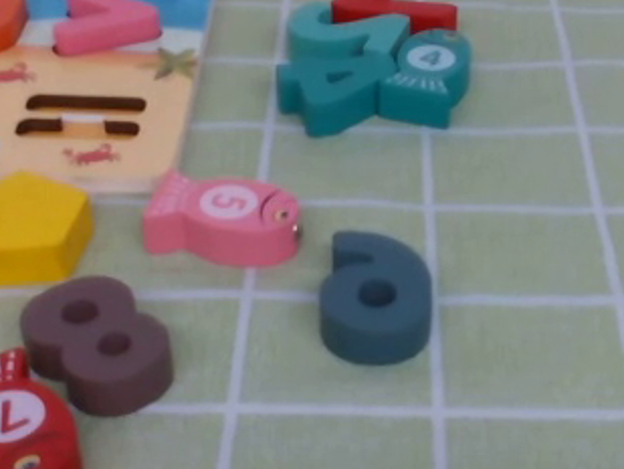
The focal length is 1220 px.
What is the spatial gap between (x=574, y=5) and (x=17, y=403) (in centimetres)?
32.2

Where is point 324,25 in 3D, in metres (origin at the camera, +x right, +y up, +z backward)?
(0.005, 0.084, -0.495)

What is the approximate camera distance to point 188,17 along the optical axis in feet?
1.68

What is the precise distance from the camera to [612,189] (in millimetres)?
436

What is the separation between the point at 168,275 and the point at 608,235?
15.0 centimetres

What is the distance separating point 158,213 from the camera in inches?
15.63

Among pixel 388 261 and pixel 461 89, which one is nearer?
pixel 388 261

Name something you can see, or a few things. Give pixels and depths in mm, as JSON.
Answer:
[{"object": "yellow pentagon", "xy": [21, 225], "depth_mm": 386}]

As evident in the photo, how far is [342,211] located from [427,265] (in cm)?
4.2

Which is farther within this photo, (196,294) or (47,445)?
(196,294)

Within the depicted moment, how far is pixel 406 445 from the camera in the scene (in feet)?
1.12

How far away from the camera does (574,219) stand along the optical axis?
1.385 feet

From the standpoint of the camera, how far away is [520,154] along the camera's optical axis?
45.1cm

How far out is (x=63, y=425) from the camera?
1.047 feet

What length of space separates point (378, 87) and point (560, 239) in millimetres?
94

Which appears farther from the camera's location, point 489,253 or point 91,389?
point 489,253

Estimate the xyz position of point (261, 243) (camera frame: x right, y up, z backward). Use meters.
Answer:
(-0.016, -0.003, -0.394)

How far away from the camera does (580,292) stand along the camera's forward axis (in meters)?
0.39
